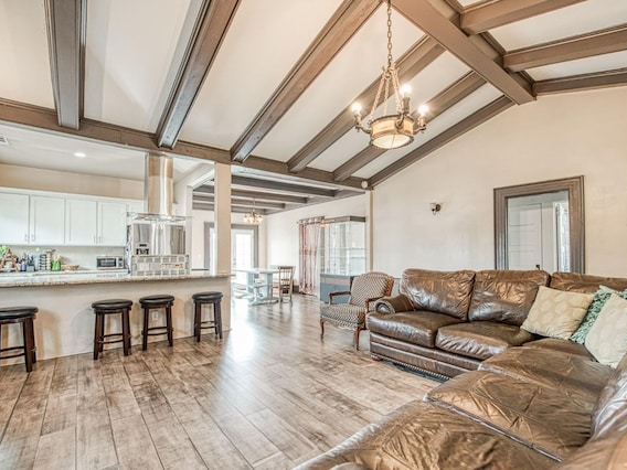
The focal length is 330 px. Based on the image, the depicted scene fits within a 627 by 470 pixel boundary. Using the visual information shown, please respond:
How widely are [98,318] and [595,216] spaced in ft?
20.9

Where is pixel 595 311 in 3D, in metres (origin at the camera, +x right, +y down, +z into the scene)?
(2.32, 0.63, 2.69)

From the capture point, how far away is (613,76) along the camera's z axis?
4067 mm

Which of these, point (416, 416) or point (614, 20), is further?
point (614, 20)

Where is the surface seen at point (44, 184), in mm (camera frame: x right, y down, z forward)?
(-4802, -899, 5937)

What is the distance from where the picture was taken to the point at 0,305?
3659 mm

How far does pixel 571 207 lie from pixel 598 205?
0.96 ft

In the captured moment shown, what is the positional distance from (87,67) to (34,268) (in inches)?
166

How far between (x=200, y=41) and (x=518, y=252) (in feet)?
16.9

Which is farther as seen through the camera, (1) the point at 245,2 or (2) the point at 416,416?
(1) the point at 245,2

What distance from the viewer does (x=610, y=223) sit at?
4164 millimetres

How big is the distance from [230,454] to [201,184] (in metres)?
5.35

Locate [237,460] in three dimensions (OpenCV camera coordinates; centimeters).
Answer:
(-46, 138, 202)

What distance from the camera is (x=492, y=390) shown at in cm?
176

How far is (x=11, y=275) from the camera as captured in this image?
512cm

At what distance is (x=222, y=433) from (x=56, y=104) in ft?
12.1

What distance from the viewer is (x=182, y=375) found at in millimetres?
3348

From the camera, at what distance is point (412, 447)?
1280mm

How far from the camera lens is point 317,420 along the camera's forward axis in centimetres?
247

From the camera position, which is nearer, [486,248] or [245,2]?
[245,2]

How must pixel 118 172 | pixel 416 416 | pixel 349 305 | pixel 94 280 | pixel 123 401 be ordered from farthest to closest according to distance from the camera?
pixel 118 172 > pixel 349 305 > pixel 94 280 > pixel 123 401 > pixel 416 416

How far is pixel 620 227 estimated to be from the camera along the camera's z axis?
4.10 m

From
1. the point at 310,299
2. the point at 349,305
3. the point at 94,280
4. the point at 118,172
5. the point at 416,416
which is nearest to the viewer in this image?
the point at 416,416
